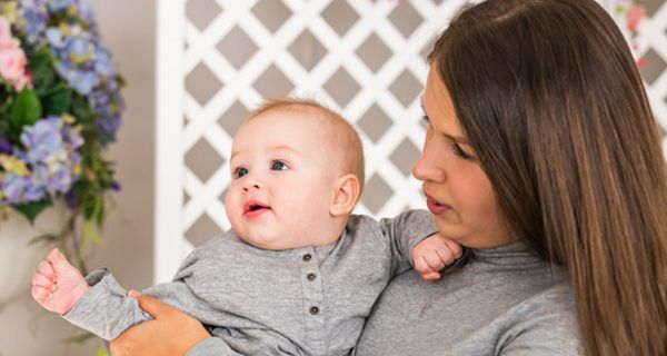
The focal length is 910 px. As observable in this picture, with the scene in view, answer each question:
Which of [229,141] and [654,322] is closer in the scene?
[654,322]

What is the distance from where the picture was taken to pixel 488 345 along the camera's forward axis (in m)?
1.08

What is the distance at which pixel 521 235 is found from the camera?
3.62 feet

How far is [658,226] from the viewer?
104 centimetres

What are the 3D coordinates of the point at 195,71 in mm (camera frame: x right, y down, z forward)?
(-430, -329, 2832)

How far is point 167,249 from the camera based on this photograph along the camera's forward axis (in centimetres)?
234

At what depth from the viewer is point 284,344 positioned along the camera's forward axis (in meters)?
1.20

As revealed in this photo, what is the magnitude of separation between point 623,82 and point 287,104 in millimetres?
520

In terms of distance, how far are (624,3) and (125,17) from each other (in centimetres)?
143

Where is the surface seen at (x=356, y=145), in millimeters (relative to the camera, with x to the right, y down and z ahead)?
(35, -50, 1382)

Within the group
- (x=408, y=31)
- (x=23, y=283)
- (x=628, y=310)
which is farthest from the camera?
(x=408, y=31)

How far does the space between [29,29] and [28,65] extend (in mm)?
82

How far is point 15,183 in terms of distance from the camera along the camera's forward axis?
2.04m

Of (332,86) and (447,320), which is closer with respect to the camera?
(447,320)

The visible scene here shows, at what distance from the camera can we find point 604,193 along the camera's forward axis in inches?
40.3

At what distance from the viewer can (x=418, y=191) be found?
2.61 m

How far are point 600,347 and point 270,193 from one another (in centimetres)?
50

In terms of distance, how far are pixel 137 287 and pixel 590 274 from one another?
1942 mm

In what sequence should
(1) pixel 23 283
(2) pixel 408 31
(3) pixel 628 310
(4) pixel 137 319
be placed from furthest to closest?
(2) pixel 408 31, (1) pixel 23 283, (4) pixel 137 319, (3) pixel 628 310

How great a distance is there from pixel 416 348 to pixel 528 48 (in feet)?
1.29

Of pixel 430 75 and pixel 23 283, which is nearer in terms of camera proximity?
pixel 430 75

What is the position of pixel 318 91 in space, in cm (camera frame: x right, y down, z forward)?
(-4, -24, 250)

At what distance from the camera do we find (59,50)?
217cm
